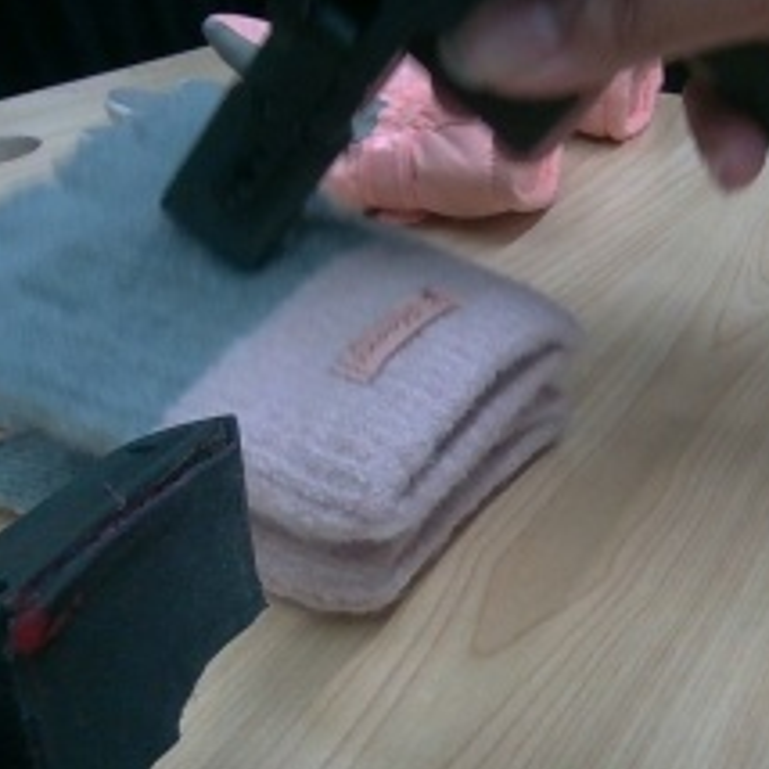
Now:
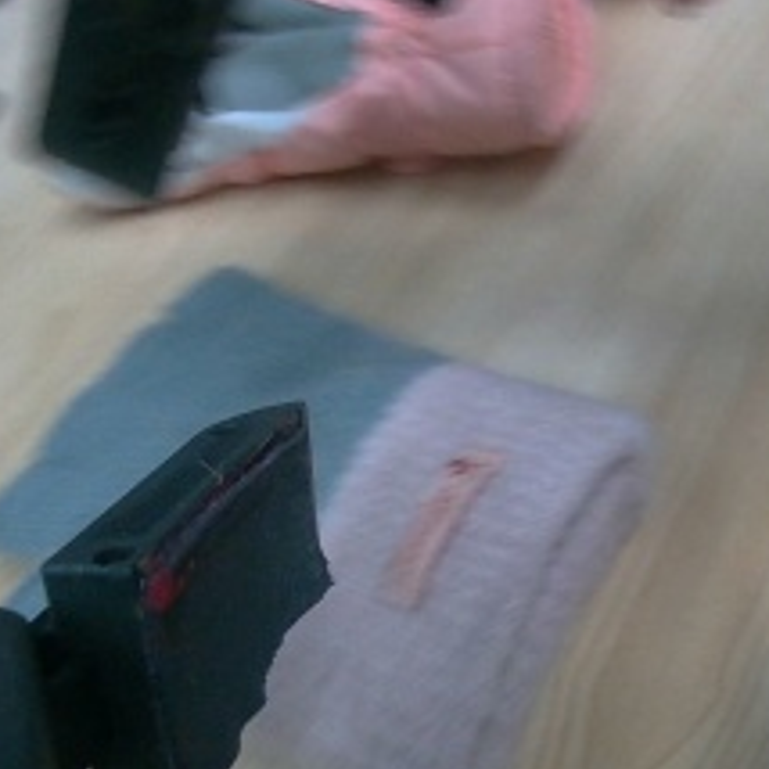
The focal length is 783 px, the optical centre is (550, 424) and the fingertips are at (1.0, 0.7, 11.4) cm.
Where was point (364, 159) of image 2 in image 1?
[369, 209]
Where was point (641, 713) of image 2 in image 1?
[535, 581]
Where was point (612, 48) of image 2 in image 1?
[579, 175]
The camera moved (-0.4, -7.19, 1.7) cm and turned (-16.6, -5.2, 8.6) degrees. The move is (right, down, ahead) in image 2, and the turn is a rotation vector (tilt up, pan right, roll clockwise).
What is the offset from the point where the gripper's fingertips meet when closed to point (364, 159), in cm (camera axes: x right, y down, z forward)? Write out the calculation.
Same point in image 1: (369, 209)
Lens distortion: small
Without the rotation = (369, 209) rotated by (16.6, 5.2, -8.6) degrees = (373, -27)
Parallax in y = -27 - 159 = -186 px
Pixels from centre = -27 - 424 = -451 px
Depth = (focal length * move down - pixels from centre * move ahead) / parallax = (783 * (-7.19) - (-451) * 1.7) / (-186) = (-5629.77 - (-766.7)) / (-186) = -4863.07 / (-186) = 26.1 cm
Right of the camera = (x - centre x) * depth / focal length = (364 - 550) * 26.1 / 783 = -6.2 cm
Down from the camera = (y - centre y) * depth / focal length = (159 - 424) * 26.1 / 783 = -8.8 cm
From the fingertips = (right, down, depth) - fingertips = (-6.2, -8.8, 26.1) - (1.0, 0.7, 11.4) = (-7.2, -9.5, 14.7) cm
Between the fingers? no
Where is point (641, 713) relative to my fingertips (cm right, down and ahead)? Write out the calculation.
Same point in image 1: (535, 581)
Lens distortion: small
Without the rotation = (535, 581) rotated by (16.6, 5.2, -8.6) degrees = (612, 348)
Parallax in y = 348 - 713 = -365 px
Pixels from centre = 348 - 424 = -76 px
Depth = (focal length * move down - pixels from centre * move ahead) / parallax = (783 * (-7.19) - (-76) * 1.7) / (-365) = (-5629.77 - (-129.2)) / (-365) = -5500.57 / (-365) = 15.1 cm
Right of the camera = (x - centre x) * depth / focal length = (641 - 550) * 15.1 / 783 = 1.8 cm
Down from the camera = (y - centre y) * depth / focal length = (713 - 424) * 15.1 / 783 = 5.6 cm
From the fingertips = (right, down, depth) - fingertips = (1.8, 5.6, 15.1) - (1.0, 0.7, 11.4) = (0.8, 4.9, 3.7) cm
Between the fingers? no
